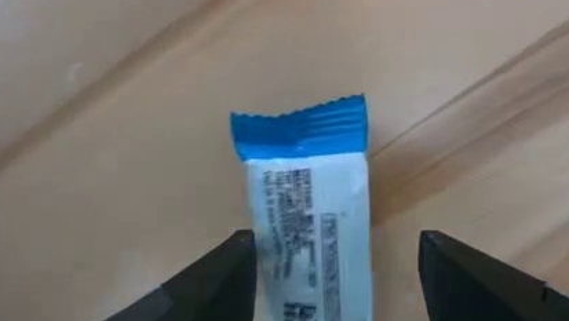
Seen from the camera, the spot at pixel (106,301) lies at a depth of 12.8 centimeters.
From the camera's viewpoint, the farther of the spot at pixel (73,244) and the spot at pixel (340,197) is the spot at pixel (73,244).
Seen from the camera, the spot at pixel (303,302) lies at a depth of 10.8 centimeters.
The light blue-and-white candy at (309,265) lies at a distance from the spot at pixel (106,301) of about 6.2 centimeters.
